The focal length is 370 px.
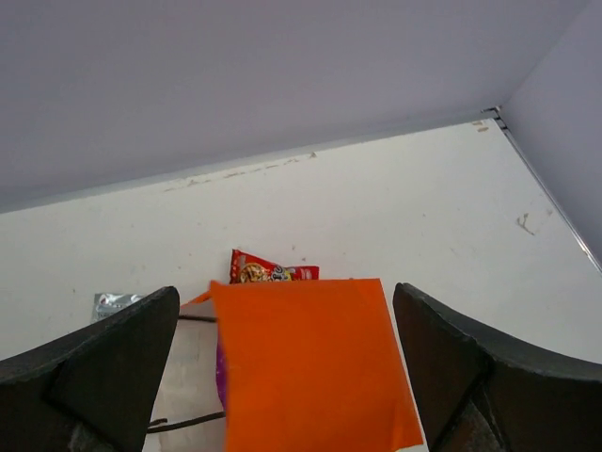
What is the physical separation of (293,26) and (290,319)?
38.9 centimetres

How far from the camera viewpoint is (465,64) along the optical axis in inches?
27.07

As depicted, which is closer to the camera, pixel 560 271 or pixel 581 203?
pixel 560 271

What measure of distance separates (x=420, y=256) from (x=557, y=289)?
26.0 centimetres

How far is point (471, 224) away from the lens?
696mm

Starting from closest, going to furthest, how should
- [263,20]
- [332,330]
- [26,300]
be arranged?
1. [332,330]
2. [263,20]
3. [26,300]

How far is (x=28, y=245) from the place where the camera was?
56.3cm

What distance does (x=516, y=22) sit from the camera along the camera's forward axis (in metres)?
0.64

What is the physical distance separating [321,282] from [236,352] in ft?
0.45

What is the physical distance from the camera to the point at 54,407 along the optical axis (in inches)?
2.84

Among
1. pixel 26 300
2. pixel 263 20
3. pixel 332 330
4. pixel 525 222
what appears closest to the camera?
pixel 332 330

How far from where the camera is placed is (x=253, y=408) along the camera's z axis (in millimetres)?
379

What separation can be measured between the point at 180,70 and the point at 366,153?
0.38 meters

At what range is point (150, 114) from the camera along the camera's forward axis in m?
0.55

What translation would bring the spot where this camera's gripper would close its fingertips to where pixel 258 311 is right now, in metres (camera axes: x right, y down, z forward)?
(-0.049, 0.071, 0.278)

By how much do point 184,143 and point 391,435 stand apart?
52.8 cm

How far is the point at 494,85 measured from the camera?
780mm

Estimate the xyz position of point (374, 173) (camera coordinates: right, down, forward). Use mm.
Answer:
(132, -108, 716)

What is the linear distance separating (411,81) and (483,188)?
0.849 ft

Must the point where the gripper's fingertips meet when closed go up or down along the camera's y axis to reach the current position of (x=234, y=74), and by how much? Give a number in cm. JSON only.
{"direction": "up", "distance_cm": 25.0}

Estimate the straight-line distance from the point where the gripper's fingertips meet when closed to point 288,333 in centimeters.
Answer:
28.9

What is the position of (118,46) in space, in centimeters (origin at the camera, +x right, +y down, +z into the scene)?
(-22.9, -22.2, 44.2)

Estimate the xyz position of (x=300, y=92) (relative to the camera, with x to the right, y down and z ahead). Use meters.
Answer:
(-0.011, -0.227, 0.610)

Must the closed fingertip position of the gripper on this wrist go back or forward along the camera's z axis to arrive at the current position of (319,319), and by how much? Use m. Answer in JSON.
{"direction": "forward", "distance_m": 0.290}

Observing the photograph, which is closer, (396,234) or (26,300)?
(26,300)

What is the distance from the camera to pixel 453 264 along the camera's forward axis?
652 millimetres
